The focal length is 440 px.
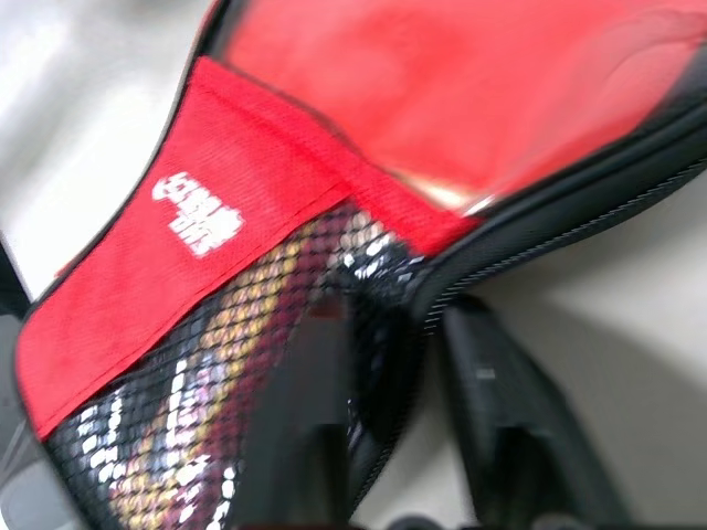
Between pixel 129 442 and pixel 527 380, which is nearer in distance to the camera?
pixel 527 380

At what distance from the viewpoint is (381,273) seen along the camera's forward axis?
91mm

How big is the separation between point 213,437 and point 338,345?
0.171 feet

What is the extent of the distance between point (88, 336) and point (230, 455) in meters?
0.07

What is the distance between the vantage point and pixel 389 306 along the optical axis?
8.8 centimetres

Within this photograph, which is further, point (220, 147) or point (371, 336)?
point (220, 147)

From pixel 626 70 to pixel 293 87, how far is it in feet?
0.27

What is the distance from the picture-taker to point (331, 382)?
0.07 m

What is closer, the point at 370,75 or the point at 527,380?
the point at 527,380

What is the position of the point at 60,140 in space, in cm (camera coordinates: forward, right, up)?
(26.3, -17.5, 7.5)

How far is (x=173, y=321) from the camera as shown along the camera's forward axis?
117 millimetres

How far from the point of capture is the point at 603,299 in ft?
0.30

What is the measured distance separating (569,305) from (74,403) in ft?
0.45

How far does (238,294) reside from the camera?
0.362 ft

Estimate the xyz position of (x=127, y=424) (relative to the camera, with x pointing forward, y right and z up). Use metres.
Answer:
(0.118, -0.060, -0.043)

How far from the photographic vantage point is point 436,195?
0.09 metres

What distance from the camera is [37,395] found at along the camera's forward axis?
137 mm

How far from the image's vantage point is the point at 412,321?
0.281ft

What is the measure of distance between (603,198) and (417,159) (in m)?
0.04

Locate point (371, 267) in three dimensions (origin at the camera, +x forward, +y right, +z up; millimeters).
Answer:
(93, 5, -1)
